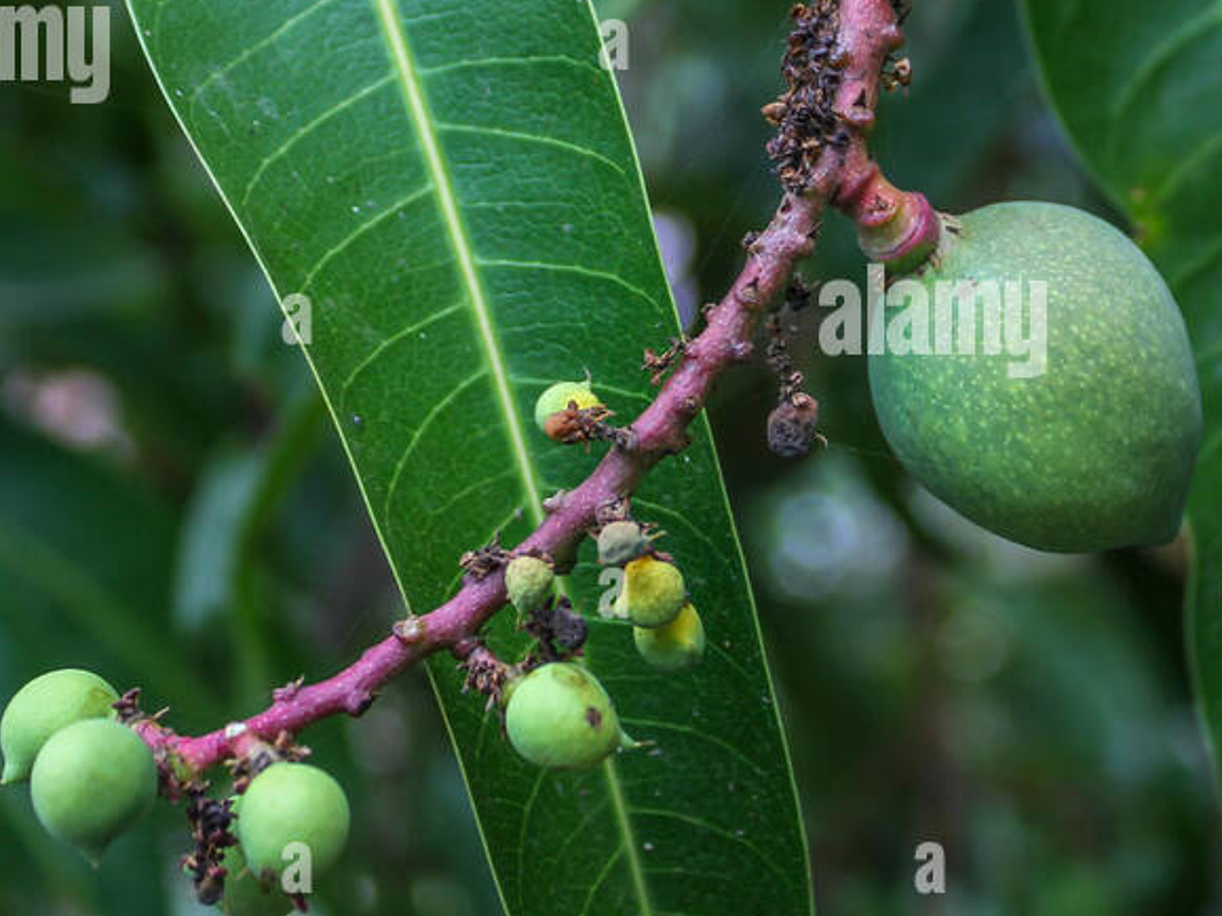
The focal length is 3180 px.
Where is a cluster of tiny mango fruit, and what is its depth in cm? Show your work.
Location: (642, 598)
Opposite edges: (583, 769), (596, 395)
Span in pixels = √((596 - 583)² + (769 - 395)²) = 374 px
Physical span ≈ 3.7 cm
Distance = focal length × physical span / span in pixels = 3180 × 3.7 / 374 = 31.5 cm
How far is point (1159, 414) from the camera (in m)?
0.344
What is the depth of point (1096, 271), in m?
0.345
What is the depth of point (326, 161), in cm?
37.2
